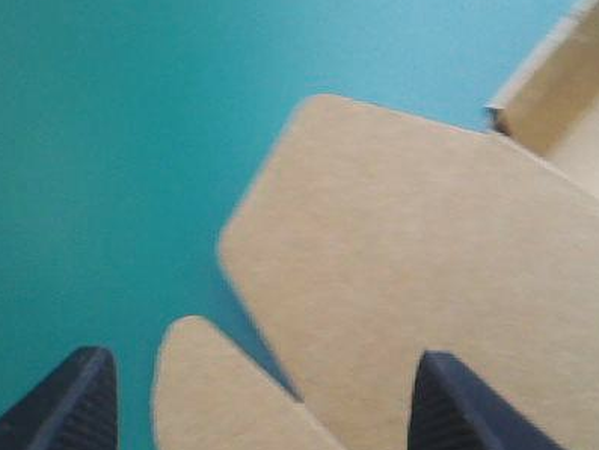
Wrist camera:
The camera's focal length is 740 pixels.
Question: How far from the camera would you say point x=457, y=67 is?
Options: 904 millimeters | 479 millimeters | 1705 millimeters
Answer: 479 millimeters

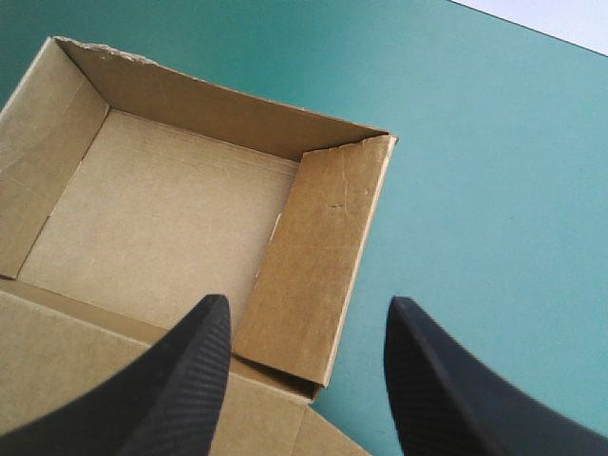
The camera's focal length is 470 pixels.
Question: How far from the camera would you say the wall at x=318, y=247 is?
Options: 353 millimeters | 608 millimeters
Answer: 353 millimeters

